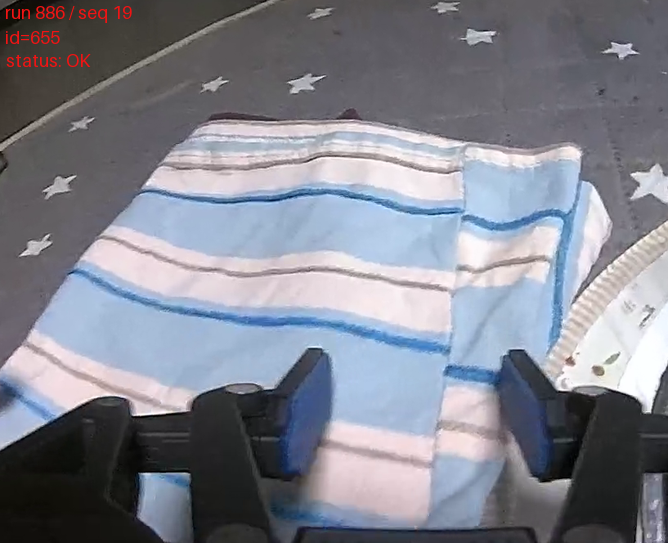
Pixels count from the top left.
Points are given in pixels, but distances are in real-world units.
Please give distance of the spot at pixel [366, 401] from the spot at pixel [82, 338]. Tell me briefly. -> Around 5.1 inches, point to point.
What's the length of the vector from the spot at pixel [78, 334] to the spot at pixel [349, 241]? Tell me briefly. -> Looks like 4.8 inches.
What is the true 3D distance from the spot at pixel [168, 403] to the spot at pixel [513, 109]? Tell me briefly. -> Just about 9.3 inches.
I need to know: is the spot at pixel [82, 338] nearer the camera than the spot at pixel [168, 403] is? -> No
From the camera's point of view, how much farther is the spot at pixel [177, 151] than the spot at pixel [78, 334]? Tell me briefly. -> The spot at pixel [177, 151] sits 2.7 inches further back.
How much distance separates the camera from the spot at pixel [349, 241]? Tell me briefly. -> I'd estimate 8.8 inches.
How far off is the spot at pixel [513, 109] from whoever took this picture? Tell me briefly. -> Depth: 12.5 inches.
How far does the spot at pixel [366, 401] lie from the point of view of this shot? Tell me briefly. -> It's roughly 6.9 inches from the lens.
